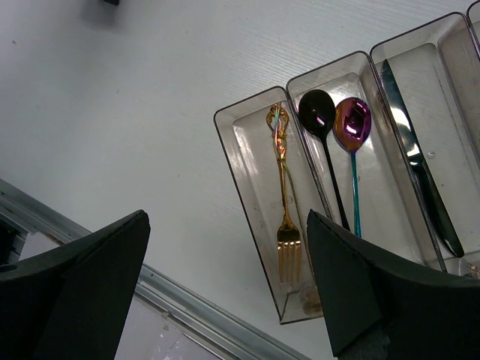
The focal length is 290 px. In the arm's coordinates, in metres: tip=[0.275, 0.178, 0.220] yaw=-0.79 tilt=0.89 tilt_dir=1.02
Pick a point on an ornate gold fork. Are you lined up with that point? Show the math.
Ornate gold fork: pixel (285, 217)
Going straight down, the gripper lands at: (282, 193)
Error right in the image ~ 0.004 m
Error up in the image ~ -0.029 m
Image right, in the arm's axes = (cos(yaw), sin(yaw)) = (cos(-0.79), sin(-0.79)) = (0.704, -0.710)
Image up, in the arm's axes = (-sin(yaw), cos(yaw)) = (0.710, 0.704)
Move = error right * image right + error up * image up = 0.004 * (0.704, -0.710) + (-0.029) * (0.710, 0.704) = (-0.018, -0.023) m
Goal = tip + move = (0.275, 0.178) + (-0.018, -0.023) = (0.257, 0.155) m
Length of the move = sqrt((-0.018)**2 + (-0.023)**2) = 0.029 m
Lined up (within 0.02 m)? 0.029 >= 0.02, so no
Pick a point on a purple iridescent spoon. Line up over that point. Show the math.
Purple iridescent spoon: pixel (353, 124)
Going straight down, the gripper lands at: (282, 193)
Error right in the image ~ 0.075 m
Error up in the image ~ 0.076 m
Image right, in the arm's axes = (cos(yaw), sin(yaw)) = (cos(-0.79), sin(-0.79)) = (0.704, -0.710)
Image up, in the arm's axes = (-sin(yaw), cos(yaw)) = (0.710, 0.704)
Move = error right * image right + error up * image up = 0.075 * (0.704, -0.710) + 0.076 * (0.710, 0.704) = (0.107, 0.000) m
Goal = tip + move = (0.275, 0.178) + (0.107, 0.000) = (0.382, 0.178) m
Length of the move = sqrt(0.107**2 + 0.000**2) = 0.107 m
Lined up before moving (within 0.02 m)? 0.107 >= 0.02, so no
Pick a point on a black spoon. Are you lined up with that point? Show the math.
Black spoon: pixel (319, 112)
Going straight down, the gripper lands at: (282, 193)
Error right in the image ~ 0.041 m
Error up in the image ~ 0.089 m
Image right, in the arm's axes = (cos(yaw), sin(yaw)) = (cos(-0.79), sin(-0.79)) = (0.704, -0.710)
Image up, in the arm's axes = (-sin(yaw), cos(yaw)) = (0.710, 0.704)
Move = error right * image right + error up * image up = 0.041 * (0.704, -0.710) + 0.089 * (0.710, 0.704) = (0.092, 0.034) m
Goal = tip + move = (0.275, 0.178) + (0.092, 0.034) = (0.367, 0.212) m
Length of the move = sqrt(0.092**2 + 0.034**2) = 0.098 m
Lined up (within 0.02 m)? 0.098 >= 0.02, so no
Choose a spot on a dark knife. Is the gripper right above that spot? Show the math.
Dark knife: pixel (416, 165)
Going straight down, the gripper lands at: (282, 193)
Error right in the image ~ 0.141 m
Error up in the image ~ 0.033 m
Image right, in the arm's axes = (cos(yaw), sin(yaw)) = (cos(-0.79), sin(-0.79)) = (0.704, -0.710)
Image up, in the arm's axes = (-sin(yaw), cos(yaw)) = (0.710, 0.704)
Move = error right * image right + error up * image up = 0.141 * (0.704, -0.710) + 0.033 * (0.710, 0.704) = (0.123, -0.077) m
Goal = tip + move = (0.275, 0.178) + (0.123, -0.077) = (0.398, 0.101) m
Length of the move = sqrt(0.123**2 + (-0.077)**2) = 0.145 m
Lined up (within 0.02 m)? 0.145 >= 0.02, so no
